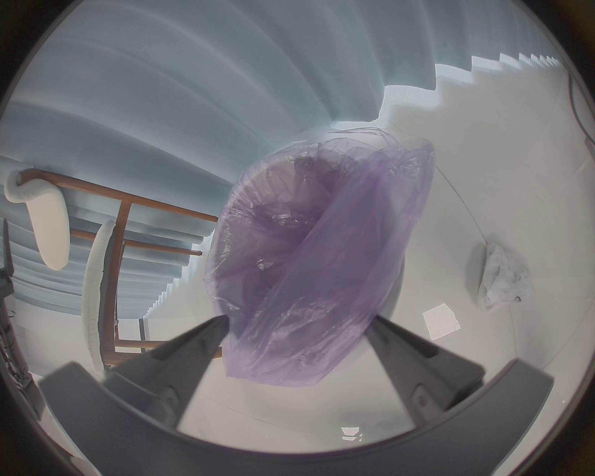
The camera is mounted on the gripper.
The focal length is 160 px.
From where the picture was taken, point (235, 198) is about 216 mm away.
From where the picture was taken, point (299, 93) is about 273 mm away.
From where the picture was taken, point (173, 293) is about 927 mm away.
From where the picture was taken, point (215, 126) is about 294 mm away.
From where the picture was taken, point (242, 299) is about 197 mm away.
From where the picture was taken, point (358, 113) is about 324 mm away.
